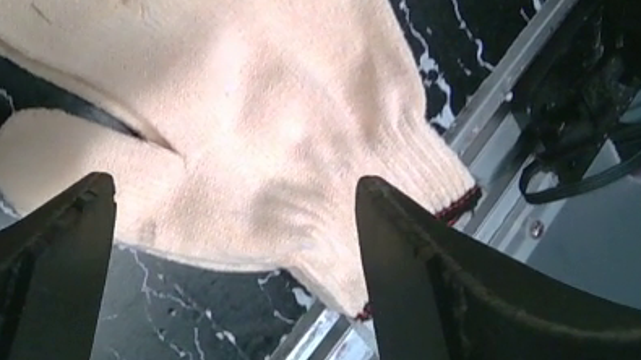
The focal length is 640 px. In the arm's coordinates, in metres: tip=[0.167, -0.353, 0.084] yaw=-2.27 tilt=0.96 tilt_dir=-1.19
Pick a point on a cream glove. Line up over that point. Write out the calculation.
Cream glove: at (215, 10)
Where the gripper would land: (131, 159)
Offset right in the picture ≈ 0.026 m
Offset up in the picture ≈ 0.047 m
Picture right, in the arm's axes = (cos(yaw), sin(yaw)) = (cos(-2.27), sin(-2.27)) = (-0.644, -0.765)
Picture up, in the arm's axes = (-sin(yaw), cos(yaw)) = (0.765, -0.644)
Move = offset right × picture right + offset up × picture up = 0.026 × (-0.644, -0.765) + 0.047 × (0.765, -0.644) = (0.019, -0.050) m
New position = tip + move = (0.167, -0.353) + (0.019, -0.050) = (0.186, -0.403) m
Distance to move = √(0.019² + (-0.050)²) = 0.053 m
Lined up already (within 0.02 m)? 0.053 ≥ 0.02, so no
